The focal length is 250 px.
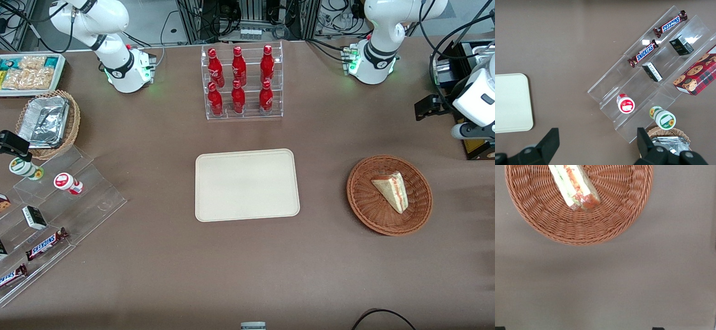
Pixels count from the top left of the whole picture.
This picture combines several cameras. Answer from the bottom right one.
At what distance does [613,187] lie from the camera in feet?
1.763

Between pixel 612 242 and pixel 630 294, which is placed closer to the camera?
pixel 612 242

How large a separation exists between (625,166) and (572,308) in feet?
1.265

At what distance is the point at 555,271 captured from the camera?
62.0cm

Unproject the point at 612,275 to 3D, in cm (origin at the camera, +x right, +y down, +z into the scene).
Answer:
(1.7, 7.0, 62.5)

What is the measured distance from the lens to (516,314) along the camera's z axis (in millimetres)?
664

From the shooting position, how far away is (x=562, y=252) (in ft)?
1.980

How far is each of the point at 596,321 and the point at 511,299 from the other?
0.235m

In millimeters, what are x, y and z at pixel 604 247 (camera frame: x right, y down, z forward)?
(-2, -1, 599)

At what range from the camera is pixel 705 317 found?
67.2 cm

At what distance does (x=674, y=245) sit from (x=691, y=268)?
0.077m

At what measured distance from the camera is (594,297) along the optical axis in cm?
64.7

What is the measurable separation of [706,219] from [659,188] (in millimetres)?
135

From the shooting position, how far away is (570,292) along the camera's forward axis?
2.106 ft

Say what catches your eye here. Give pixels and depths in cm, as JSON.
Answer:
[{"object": "sandwich", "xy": [573, 175], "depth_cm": 44.5}, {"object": "basket", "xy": [617, 191], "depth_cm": 54.0}]

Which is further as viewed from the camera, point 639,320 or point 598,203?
point 639,320

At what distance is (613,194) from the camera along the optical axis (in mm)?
542

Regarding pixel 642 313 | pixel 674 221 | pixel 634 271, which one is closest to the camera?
pixel 674 221
